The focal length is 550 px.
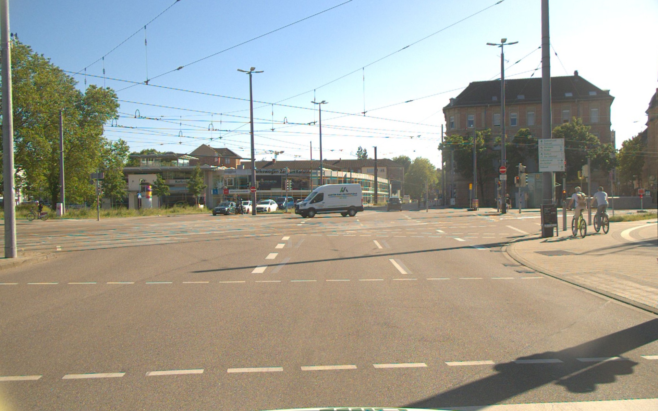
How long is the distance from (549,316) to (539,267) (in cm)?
610

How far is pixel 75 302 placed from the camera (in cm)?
850

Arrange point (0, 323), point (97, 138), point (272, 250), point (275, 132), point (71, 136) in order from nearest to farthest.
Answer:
point (0, 323)
point (272, 250)
point (275, 132)
point (71, 136)
point (97, 138)

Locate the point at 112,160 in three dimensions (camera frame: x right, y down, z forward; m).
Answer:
(-30.21, -5.44, 75.50)

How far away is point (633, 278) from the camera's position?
10.8m

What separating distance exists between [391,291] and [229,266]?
5117 millimetres

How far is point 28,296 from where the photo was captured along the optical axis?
9046 millimetres

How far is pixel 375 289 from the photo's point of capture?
9846mm

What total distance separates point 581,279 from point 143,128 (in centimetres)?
2528

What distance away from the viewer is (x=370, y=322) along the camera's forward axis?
7.22m

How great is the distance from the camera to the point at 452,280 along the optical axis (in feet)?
36.2

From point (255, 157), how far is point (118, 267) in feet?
140

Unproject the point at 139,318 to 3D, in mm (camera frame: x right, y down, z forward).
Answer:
(-2568, 1456, 7282)

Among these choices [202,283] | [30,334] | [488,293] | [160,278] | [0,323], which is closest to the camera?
[30,334]

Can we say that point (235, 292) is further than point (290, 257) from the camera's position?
No

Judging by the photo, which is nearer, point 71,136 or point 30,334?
point 30,334

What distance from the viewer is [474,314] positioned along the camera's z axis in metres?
7.70

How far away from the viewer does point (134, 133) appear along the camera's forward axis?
107 feet

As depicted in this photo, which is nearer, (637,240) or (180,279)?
(180,279)

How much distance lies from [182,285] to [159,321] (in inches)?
123

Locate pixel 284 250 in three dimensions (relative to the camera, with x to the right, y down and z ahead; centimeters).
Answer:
(-156, 143, 1719)

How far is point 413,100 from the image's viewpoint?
26692mm

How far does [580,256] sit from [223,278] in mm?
9580
